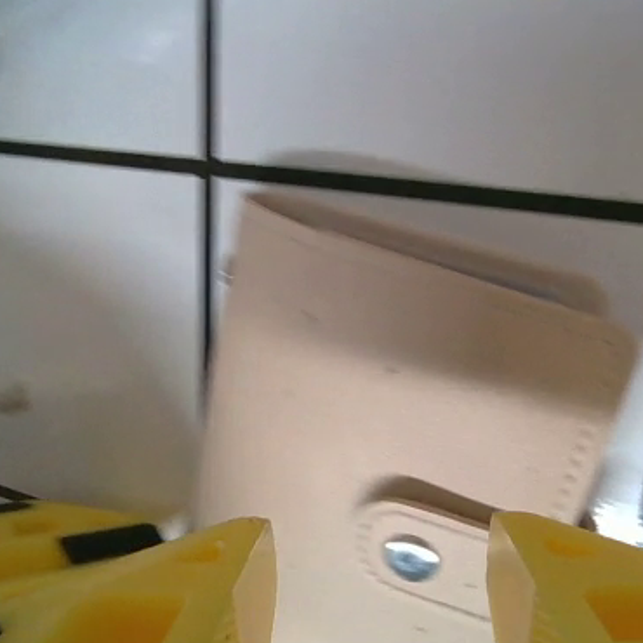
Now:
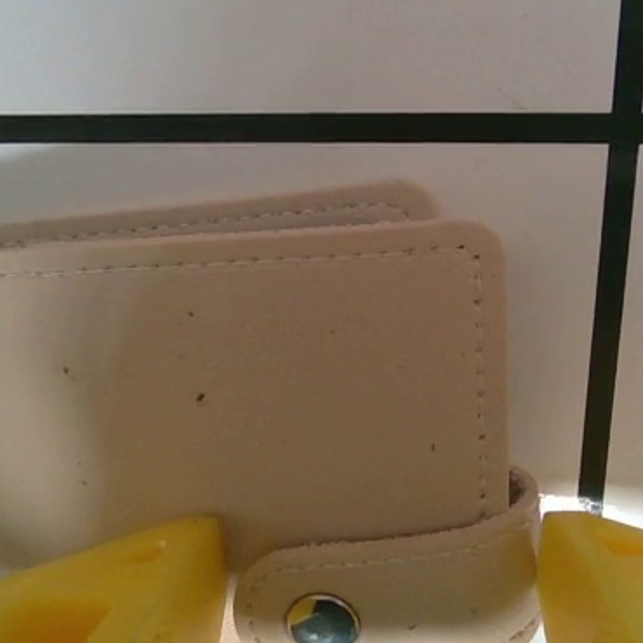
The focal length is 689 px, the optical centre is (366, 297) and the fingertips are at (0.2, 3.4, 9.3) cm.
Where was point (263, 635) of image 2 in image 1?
[366, 546]
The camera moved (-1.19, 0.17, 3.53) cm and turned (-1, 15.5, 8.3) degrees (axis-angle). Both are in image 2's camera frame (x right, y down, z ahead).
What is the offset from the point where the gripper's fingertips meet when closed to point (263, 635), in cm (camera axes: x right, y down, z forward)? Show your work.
Match in image 1: (366, 546)
Lens distortion: small
With the camera's turn undone = (366, 546) rotated by (1, -15.5, -8.3) degrees = (213, 551)
Shift in y = 551 - 635 = -84 px
Pixels from centre = 551 - 297 = 254 px
Depth = (focal length * move down - pixels from centre * move ahead) / shift = (689 * 0.17 - 254 * 3.53) / (-84) = (117.13 - 896.62) / (-84) = -779.49 / (-84) = 9.3 cm
Right of the camera = (x - centre x) * depth / focal length = (263 - 366) * 9.3 / 689 = -1.4 cm
Down from the camera = (y - centre y) * depth / focal length = (635 - 297) * 9.3 / 689 = 4.6 cm
From the fingertips = (right, down, depth) - fingertips = (-1.4, 4.6, 9.3) - (0.2, 3.4, 9.3) = (-1.6, 1.2, 0.0) cm
Between the fingers? yes
